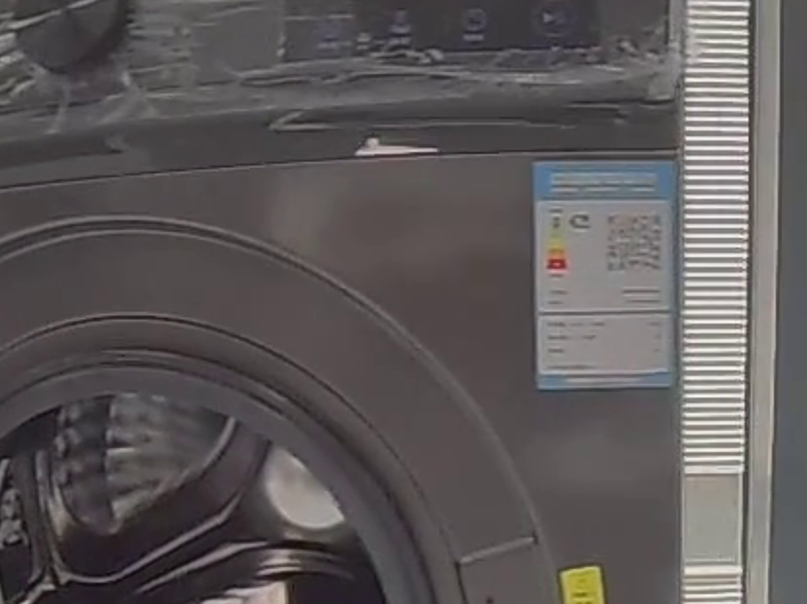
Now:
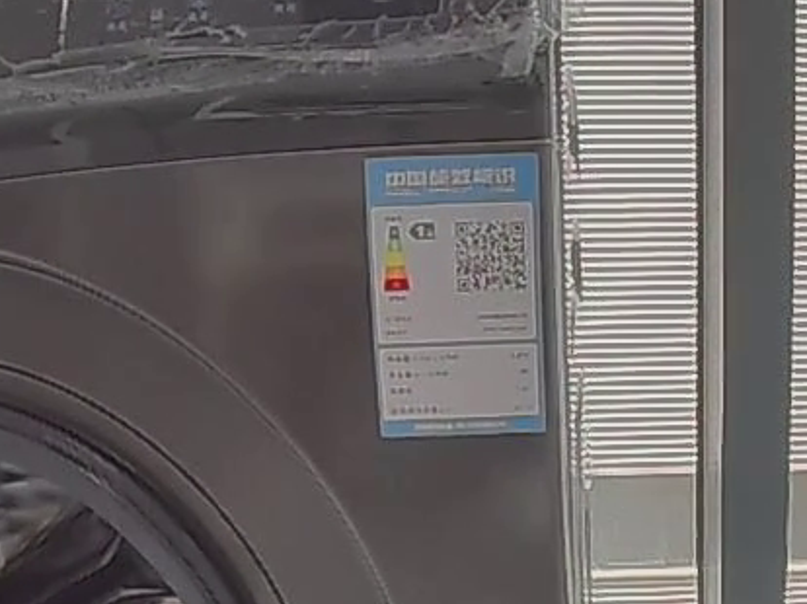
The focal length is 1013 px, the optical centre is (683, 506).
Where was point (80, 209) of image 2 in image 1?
[286, 194]
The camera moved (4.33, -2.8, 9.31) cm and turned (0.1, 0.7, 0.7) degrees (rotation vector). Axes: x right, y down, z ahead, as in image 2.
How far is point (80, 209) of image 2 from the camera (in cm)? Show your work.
Same point in image 1: (286, 194)
Lens distortion: too large to triangulate
Estimated depth ≈ 35.9 cm
